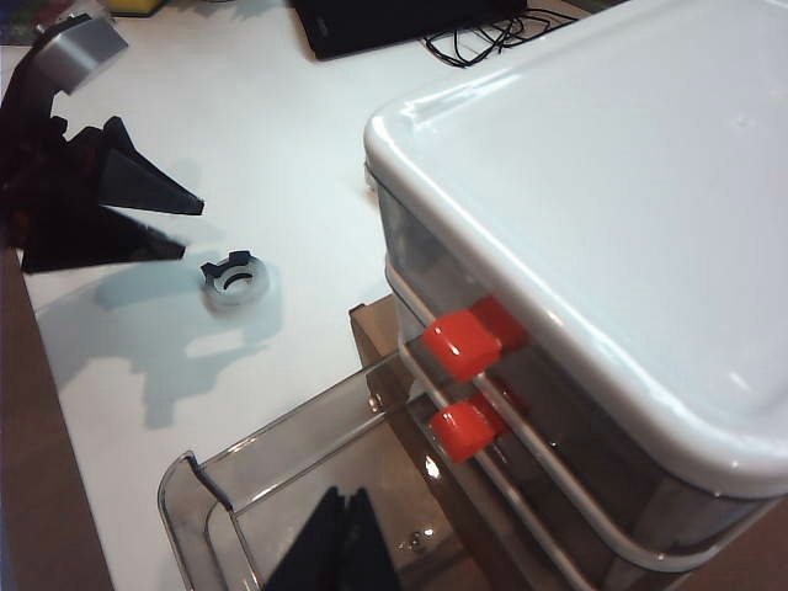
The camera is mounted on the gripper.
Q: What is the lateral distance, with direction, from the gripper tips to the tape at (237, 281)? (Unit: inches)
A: 5.2 to the left
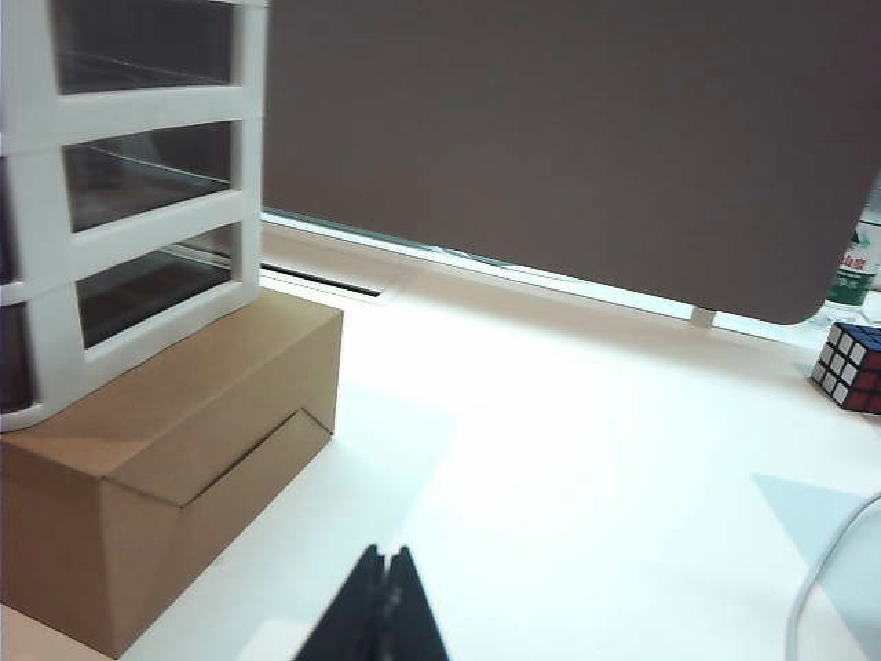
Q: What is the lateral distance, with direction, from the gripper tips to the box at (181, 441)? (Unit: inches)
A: 3.9 to the left
